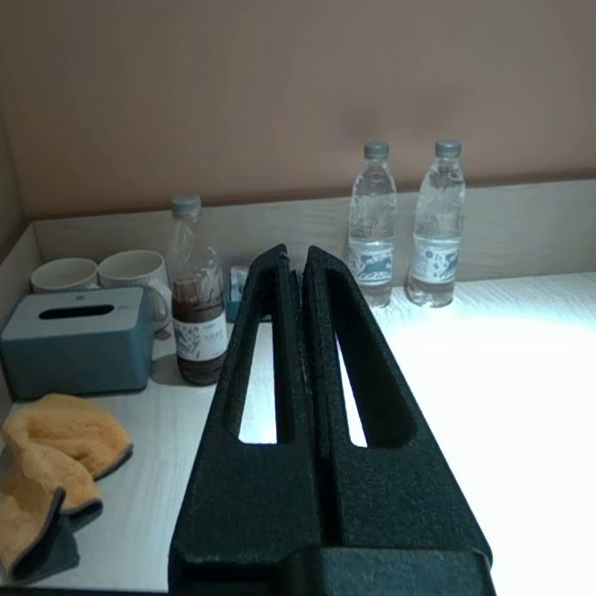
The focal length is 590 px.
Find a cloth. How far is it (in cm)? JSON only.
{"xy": [50, 472], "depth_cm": 51.9}
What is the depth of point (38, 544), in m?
0.514
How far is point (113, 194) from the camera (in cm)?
82.6
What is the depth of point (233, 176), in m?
0.825
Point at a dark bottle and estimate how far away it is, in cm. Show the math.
Location: (199, 299)
Edges: (171, 292), (224, 288)
Size in the image = √((224 − 171)² + (292 − 288)²) = 53 px
Real size ≈ 5.9 cm
Distance from the camera = focal length × real size ÷ size in the image = 590 × 5.9 ÷ 53 = 65.7 cm
